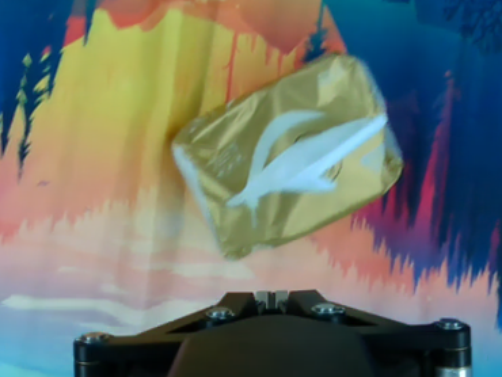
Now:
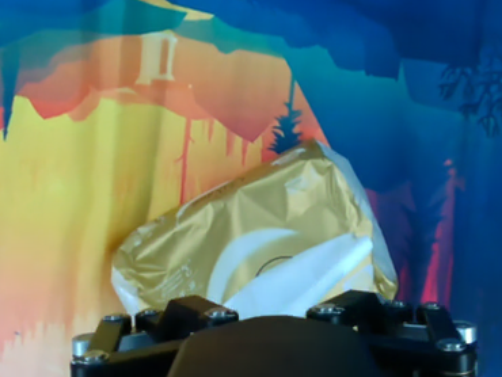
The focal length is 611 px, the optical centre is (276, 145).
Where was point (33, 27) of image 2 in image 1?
out of view
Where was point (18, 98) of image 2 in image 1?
[98, 10]
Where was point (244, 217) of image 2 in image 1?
[284, 101]
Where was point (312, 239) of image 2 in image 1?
[337, 119]
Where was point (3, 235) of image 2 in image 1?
[80, 124]
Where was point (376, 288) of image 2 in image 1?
[387, 164]
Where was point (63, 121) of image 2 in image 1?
[134, 31]
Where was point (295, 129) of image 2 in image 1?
[322, 45]
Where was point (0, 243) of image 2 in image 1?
[78, 130]
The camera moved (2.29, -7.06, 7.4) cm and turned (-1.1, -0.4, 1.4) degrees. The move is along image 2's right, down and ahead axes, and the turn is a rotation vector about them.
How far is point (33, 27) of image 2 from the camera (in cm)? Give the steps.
In image 1: out of view, so can't triangulate
Estimated depth ≈ 34.0 cm
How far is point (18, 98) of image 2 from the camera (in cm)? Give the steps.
In image 1: (98, 10)
Lens distortion: small
Without the rotation = (98, 10) rotated by (1.1, 0.4, -1.4) degrees = (98, 2)
Shift in y = 2 - 98 = -96 px
Pixels from centre = 2 - 145 = -143 px
Depth = (focal length * move down - pixels from centre * move ahead) / shift = (611 * (-7.06) - (-143) * 7.4) / (-96) = (-4313.66 - (-1058.2)) / (-96) = -3255.46 / (-96) = 33.9 cm
